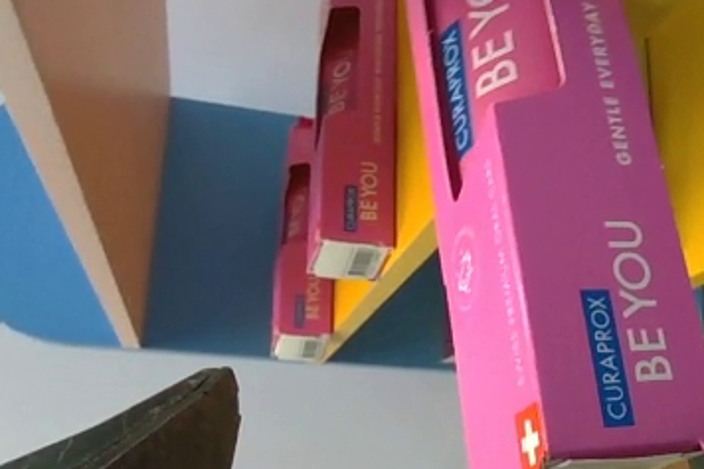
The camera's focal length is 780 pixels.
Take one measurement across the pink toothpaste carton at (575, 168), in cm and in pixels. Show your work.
Physical size ~ 4.6 cm
Endpoints: (434, 190), (657, 156)
Apparent size = sqrt((657 - 434)**2 + (190 - 156)**2) = 226 px
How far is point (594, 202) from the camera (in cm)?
13.5
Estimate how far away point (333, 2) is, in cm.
36.9
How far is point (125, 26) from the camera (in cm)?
32.3
